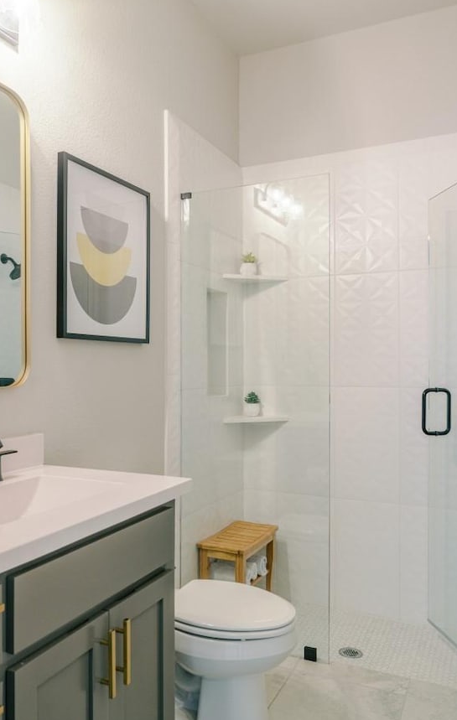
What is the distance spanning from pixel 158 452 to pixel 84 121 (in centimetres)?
124

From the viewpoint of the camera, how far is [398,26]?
2916 mm

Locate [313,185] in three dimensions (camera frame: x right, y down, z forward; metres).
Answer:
(0.34, -0.70, 2.44)

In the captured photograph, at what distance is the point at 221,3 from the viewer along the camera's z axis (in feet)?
9.03

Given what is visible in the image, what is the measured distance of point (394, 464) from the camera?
9.43 feet

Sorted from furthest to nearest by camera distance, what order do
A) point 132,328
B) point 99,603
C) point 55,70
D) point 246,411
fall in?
1. point 246,411
2. point 132,328
3. point 55,70
4. point 99,603

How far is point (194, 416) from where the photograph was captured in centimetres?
256

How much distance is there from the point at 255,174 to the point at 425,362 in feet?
4.37

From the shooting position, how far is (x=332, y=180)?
9.92 ft

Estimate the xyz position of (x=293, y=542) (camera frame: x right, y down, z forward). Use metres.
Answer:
(0.28, 0.78, 2.56)

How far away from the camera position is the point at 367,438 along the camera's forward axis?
2.92m

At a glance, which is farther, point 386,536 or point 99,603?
point 386,536

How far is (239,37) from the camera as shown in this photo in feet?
10.0

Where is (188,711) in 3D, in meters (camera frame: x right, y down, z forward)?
(-0.14, 1.19, 2.01)

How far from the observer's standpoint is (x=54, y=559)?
1.10 metres

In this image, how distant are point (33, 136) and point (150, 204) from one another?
0.67 metres

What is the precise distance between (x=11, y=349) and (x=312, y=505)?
1432mm

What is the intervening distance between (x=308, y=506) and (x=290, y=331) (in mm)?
738

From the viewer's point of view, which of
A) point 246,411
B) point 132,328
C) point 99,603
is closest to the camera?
point 99,603

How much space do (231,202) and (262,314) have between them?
19.5 inches

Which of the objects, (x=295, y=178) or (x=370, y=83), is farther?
(x=370, y=83)

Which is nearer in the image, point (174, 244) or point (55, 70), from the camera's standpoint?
point (55, 70)

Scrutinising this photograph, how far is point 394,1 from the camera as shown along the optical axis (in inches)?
109
